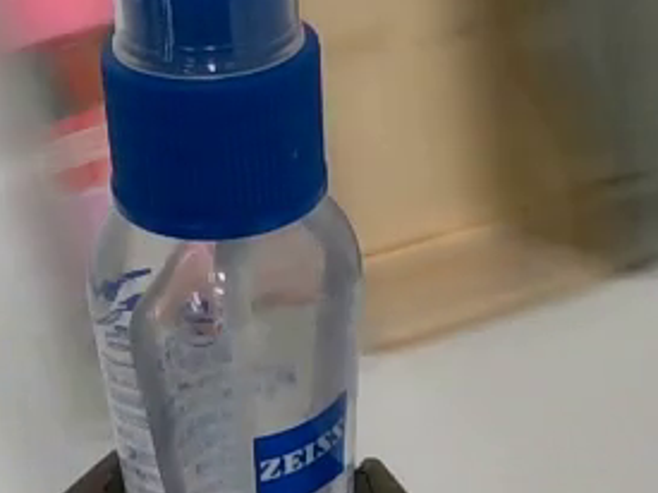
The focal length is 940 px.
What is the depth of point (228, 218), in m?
0.096
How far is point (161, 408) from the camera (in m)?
0.107
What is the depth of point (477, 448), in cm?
36.6
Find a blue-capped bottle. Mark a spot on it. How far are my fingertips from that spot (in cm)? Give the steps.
Where the fingertips would meet: at (245, 473), depth ≈ 14.9 cm
Blue-capped bottle: at (226, 274), depth ≈ 9.8 cm
Forward = object depth − fingertip depth = 9.8 − 14.9 = -5.1 cm
Right of the fingertips ≈ 0.0 cm
Down from the fingertips ≈ -2.7 cm
Straight-line distance = √(forward² + right² + down²) = √((-5.1)² + 0.0² + (-2.7)²) = 5.8 cm
